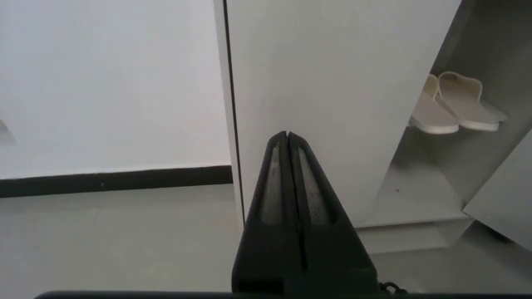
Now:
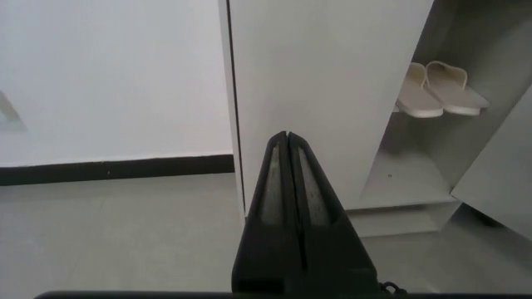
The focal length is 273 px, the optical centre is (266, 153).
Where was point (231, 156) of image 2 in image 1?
[229, 166]
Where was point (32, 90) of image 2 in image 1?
[19, 100]
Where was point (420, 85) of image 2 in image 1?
[432, 97]
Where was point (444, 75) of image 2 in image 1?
[457, 86]
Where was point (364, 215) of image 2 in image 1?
[370, 231]
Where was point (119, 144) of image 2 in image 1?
[112, 156]
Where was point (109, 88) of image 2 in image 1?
[101, 98]
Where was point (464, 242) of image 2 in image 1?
[476, 261]
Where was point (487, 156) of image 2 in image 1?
[505, 174]
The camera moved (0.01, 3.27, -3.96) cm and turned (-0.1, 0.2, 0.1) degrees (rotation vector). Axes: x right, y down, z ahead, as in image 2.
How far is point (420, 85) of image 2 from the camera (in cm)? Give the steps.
Match in image 1: (432, 97)
Lens distortion: small
Corrected for the turn = (432, 97) rotated by (0.1, -0.2, -0.1) degrees = (431, 96)
Parallax in x = 431 − 420 = 11 px
Pixels from centre = 431 − 266 = 165 px
Depth = (focal length × move right − pixels from centre × move ahead) / parallax = (273 × 0.01 − 165 × (-3.96)) / 11 = (2.73 − (-653.4)) / 11 = 656.13 / 11 = 59.6 cm
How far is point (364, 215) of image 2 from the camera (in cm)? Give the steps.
Match in image 1: (370, 231)
Lens distortion: small
Corrected for the turn = (370, 231) rotated by (0.1, -0.2, -0.1) degrees = (369, 230)
Parallax in y = 230 − 215 = 15 px
Pixels from centre = 230 − 153 = 77 px
Depth = (focal length × move down − pixels from centre × move ahead) / parallax = (273 × 3.27 − 77 × (-3.96)) / 15 = (892.71 − (-304.92)) / 15 = 1197.63 / 15 = 79.8 cm
